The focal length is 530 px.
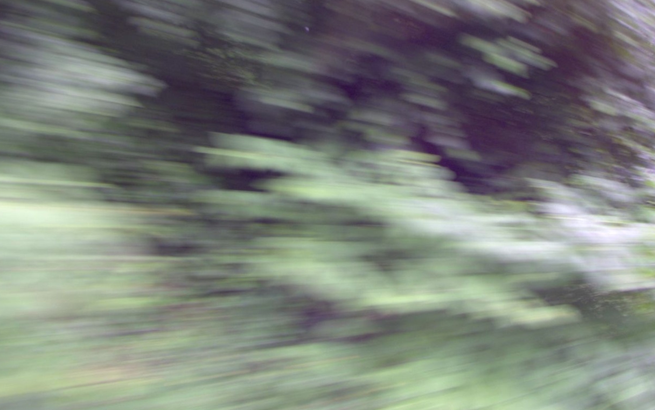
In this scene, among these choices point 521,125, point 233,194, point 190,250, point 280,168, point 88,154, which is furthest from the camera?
point 521,125

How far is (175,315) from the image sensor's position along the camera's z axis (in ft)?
13.6

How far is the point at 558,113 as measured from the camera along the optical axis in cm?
444

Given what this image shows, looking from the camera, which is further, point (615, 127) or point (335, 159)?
point (615, 127)

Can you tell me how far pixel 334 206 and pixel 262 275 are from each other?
1.38 metres

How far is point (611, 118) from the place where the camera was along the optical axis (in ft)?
12.7

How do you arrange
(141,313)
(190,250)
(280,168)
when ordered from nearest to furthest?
(280,168), (141,313), (190,250)

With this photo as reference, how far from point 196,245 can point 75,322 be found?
121cm

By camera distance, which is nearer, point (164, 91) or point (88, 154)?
point (88, 154)

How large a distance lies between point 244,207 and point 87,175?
1.37 meters

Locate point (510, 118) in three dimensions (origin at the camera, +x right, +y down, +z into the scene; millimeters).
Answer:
(2243, -1015, 6407)

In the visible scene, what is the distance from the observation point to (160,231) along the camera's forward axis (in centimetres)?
416

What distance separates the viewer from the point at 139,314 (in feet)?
12.3

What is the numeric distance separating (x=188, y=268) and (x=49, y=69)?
5.67ft

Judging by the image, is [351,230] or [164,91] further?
[164,91]

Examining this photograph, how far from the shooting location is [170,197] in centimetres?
425

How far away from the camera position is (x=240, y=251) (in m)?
3.92

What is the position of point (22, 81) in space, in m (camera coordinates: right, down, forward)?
(-1.82, -0.71, 3.52)

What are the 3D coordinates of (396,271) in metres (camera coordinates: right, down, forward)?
(0.36, 0.33, 2.76)

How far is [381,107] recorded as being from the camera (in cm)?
413

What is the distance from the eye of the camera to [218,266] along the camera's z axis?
13.7 ft

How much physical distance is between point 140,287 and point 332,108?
1987mm

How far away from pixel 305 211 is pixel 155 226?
1212 millimetres
